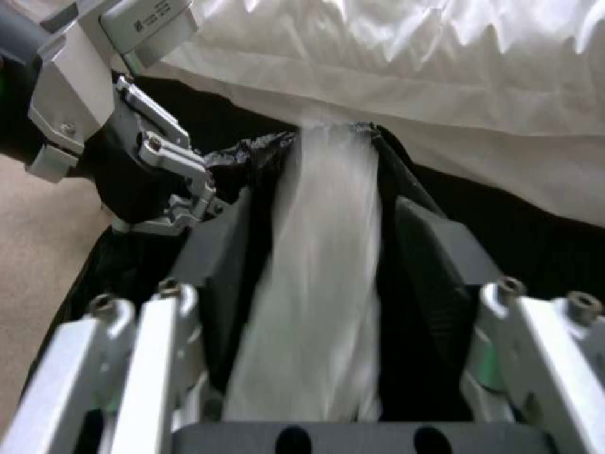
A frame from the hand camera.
Operator: Compute the depth of the spot at pixel [228, 31] in camera coordinates. Give it in cm.
Robot: 46.8 cm.
Operator: Compute the depth of the spot at pixel [229, 135] in camera coordinates. Give it in cm.
Robot: 59.0 cm.
Operator: How far back from the lens is the spot at pixel [564, 26] (cm)?
Robot: 30.9 cm.
Operator: Depth of the spot at pixel [456, 155] from the viewer (cm)?
Robot: 40.2 cm.
Operator: Guess how far the spot at pixel [404, 79] is from the lens. Give it in cm.
Robot: 38.8 cm.
Operator: What's the distance to the spot at pixel [604, 267] from the camera position (cm)?
Robot: 38.8 cm.
